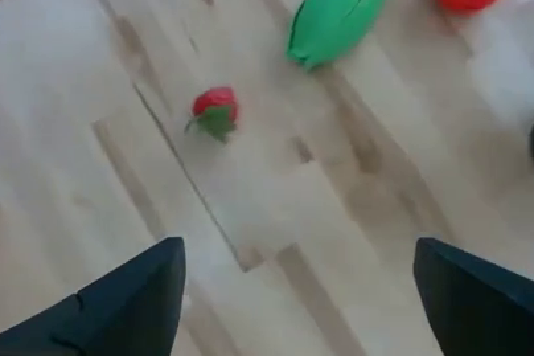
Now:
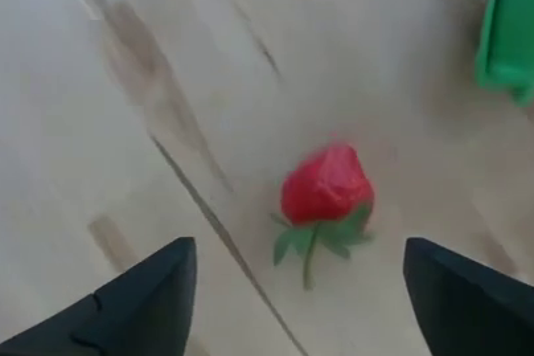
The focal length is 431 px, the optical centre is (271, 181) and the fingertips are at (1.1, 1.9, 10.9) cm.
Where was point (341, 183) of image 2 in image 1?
[219, 95]
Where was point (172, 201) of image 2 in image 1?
[138, 116]
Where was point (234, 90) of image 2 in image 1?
[176, 61]
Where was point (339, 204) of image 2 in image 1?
[216, 103]
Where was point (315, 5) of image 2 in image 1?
[218, 22]
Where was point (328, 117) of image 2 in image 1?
[221, 75]
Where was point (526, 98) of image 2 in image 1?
[306, 65]
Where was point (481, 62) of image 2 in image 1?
[287, 49]
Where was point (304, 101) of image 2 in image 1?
[210, 67]
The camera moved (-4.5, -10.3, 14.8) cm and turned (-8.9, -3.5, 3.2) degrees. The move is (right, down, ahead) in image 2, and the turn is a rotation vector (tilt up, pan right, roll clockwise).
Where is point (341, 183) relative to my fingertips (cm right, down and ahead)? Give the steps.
Match in image 1: (219, 95)
Lens distortion: small
With the camera's turn undone = (219, 95) rotated by (8.9, 3.5, -3.2) degrees = (237, 26)
Shift in y = 26 - 183 = -157 px
Pixels from centre = 26 - 181 = -155 px
Depth = (focal length * move down - pixels from centre * move ahead) / shift = (431 * (-10.3) - (-155) * 14.8) / (-157) = (-4439.3 - (-2294)) / (-157) = -2145.3 / (-157) = 13.7 cm
Right of the camera = (x - centre x) * depth / focal length = (341 - 271) * 13.7 / 431 = 2.2 cm
Down from the camera = (y - centre y) * depth / focal length = (183 - 181) * 13.7 / 431 = 0.1 cm
Offset = (right, down, depth) - fingertips = (2.2, 0.1, 13.7) - (1.1, 1.9, 10.9) = (1.1, -1.8, 2.8) cm
Would the fingertips close on that exact spot? no
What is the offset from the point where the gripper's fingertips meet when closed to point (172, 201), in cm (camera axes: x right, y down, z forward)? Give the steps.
Match in image 1: (138, 116)
Lens distortion: small
With the camera's turn undone = (138, 116) rotated by (8.9, 3.5, -3.2) degrees = (157, 54)
Shift in y = 54 - 201 = -147 px
Pixels from centre = 54 - 181 = -127 px
Depth = (focal length * move down - pixels from centre * move ahead) / shift = (431 * (-10.3) - (-127) * 14.8) / (-147) = (-4439.3 - (-1879.6)) / (-147) = -2559.7 / (-147) = 17.4 cm
Right of the camera = (x - centre x) * depth / focal length = (172 - 271) * 17.4 / 431 = -4.0 cm
Down from the camera = (y - centre y) * depth / focal length = (201 - 181) * 17.4 / 431 = 0.8 cm
Offset = (right, down, depth) - fingertips = (-4.0, 0.8, 17.4) - (1.1, 1.9, 10.9) = (-5.1, -1.1, 6.5) cm
Would the fingertips close on that exact spot? no
